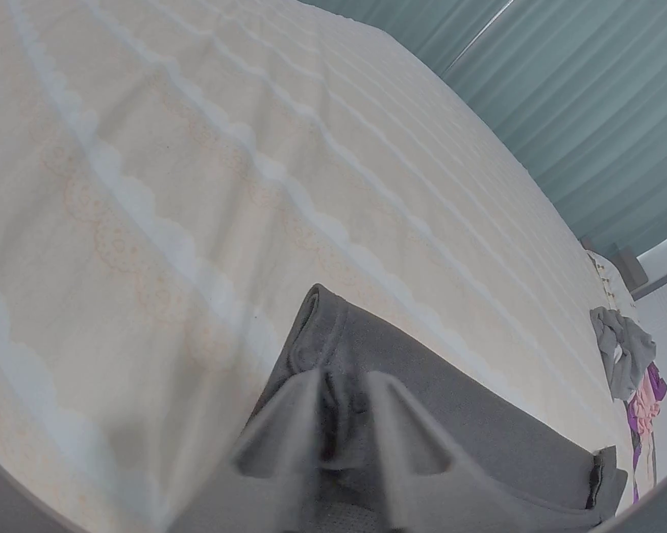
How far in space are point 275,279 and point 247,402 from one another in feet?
0.183

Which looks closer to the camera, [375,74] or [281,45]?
[281,45]

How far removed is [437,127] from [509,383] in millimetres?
411

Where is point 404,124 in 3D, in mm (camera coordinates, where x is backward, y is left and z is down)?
(-321, -96, -193)

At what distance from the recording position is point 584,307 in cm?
47.0

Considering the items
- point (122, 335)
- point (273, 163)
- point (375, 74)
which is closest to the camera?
point (122, 335)

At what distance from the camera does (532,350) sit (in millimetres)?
231

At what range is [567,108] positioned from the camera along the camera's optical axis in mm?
949

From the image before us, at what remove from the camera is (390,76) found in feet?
1.407

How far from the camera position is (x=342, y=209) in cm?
17.3

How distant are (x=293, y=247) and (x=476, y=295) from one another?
17.0cm

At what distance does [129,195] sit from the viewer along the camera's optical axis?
3.98 inches

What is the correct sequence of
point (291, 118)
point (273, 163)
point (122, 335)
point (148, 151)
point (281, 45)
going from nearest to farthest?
point (122, 335), point (148, 151), point (273, 163), point (291, 118), point (281, 45)

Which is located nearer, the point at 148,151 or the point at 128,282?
the point at 128,282

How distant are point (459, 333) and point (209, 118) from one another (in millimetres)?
226

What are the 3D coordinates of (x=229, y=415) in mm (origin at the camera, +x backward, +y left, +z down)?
(-89, 39, 56)

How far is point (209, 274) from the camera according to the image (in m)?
0.109

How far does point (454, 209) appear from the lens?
0.271 metres

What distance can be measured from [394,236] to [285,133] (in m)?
0.110

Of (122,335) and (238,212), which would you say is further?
(238,212)

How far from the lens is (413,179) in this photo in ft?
0.822

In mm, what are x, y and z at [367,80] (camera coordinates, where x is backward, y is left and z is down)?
(-339, -49, -278)

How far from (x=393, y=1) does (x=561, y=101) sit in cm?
109.2
